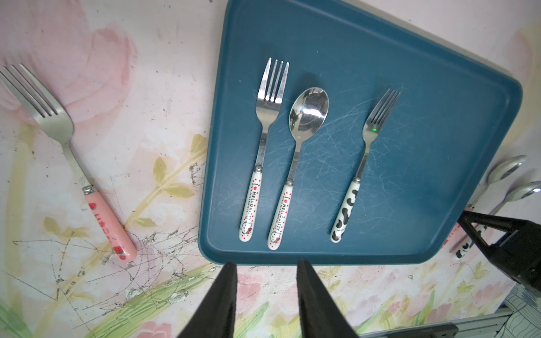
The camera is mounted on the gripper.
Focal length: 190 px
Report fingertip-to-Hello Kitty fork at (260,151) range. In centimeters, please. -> 12
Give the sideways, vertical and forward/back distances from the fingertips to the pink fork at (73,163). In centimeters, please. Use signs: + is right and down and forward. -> (-17, -1, +9)
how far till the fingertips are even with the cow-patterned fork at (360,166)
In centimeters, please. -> 14
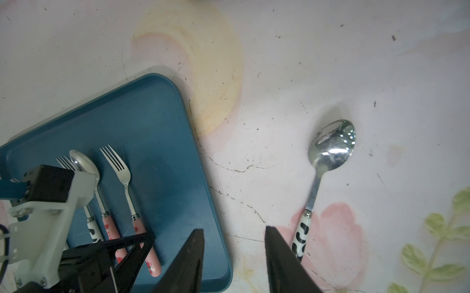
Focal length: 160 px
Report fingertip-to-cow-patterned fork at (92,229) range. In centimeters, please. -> 27
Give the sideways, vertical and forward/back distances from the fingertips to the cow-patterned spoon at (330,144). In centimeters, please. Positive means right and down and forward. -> (+9, -2, +7)
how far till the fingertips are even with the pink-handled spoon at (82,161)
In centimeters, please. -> 13
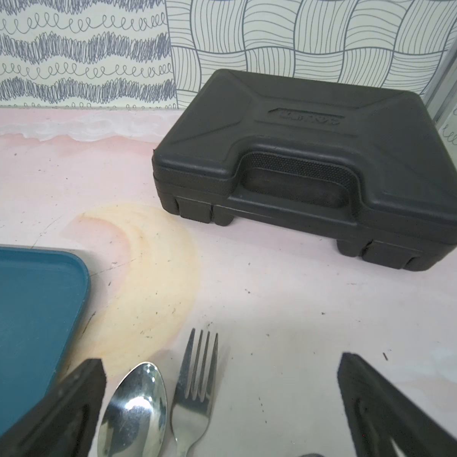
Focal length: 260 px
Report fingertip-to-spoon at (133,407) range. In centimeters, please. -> 7
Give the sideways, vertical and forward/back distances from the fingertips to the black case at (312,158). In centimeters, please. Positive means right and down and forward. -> (+7, -4, +15)
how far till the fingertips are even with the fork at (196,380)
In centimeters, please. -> 4
